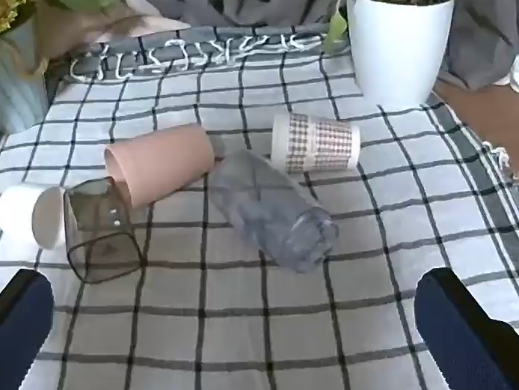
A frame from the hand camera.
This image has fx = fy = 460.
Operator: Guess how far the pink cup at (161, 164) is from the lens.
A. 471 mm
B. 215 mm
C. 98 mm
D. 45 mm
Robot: A
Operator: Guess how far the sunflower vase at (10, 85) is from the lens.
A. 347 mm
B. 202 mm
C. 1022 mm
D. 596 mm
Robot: D
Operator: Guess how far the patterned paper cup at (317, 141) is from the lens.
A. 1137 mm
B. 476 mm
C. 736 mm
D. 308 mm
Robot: B
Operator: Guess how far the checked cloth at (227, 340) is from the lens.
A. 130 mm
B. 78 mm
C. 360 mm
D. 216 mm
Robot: C
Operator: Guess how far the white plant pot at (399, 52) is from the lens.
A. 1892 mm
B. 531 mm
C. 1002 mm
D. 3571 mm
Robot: B
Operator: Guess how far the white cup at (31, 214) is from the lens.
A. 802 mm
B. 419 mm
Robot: B
